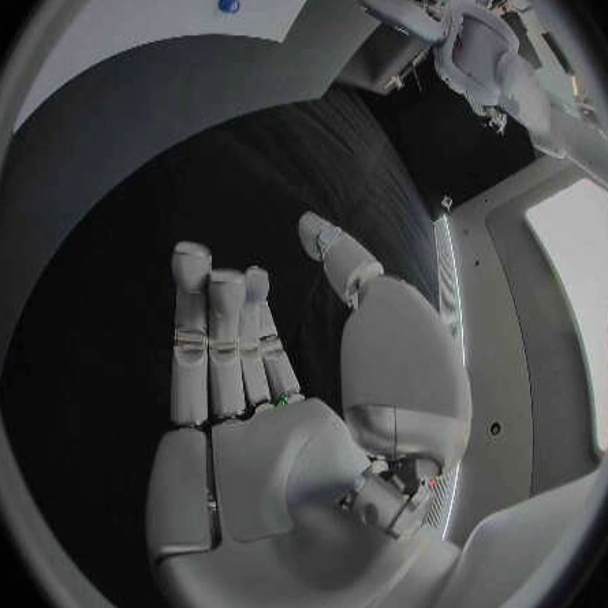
<question>How far off is point 305,96 from whoever took this picture? Measure in centimetres. Number only.</question>
<answer>47.5</answer>
<question>Which is closer to the camera if you compare point 235,100 and point 186,112?</question>
<answer>point 186,112</answer>
<question>How much distance separates the camera from point 245,99? Measure in centimetres. Number only.</question>
<answer>27.9</answer>
<question>Point 305,96 is how far from point 245,99? Measure in centimetres. Number only.</question>
<answer>32.6</answer>
<question>What distance is point 178,115 from the camera at? Measure in centimetres. Number only.</question>
<answer>17.9</answer>
<question>I want to know how far point 178,115 is from point 235,100. Measure in centimetres. Number only.</question>
<answer>13.5</answer>
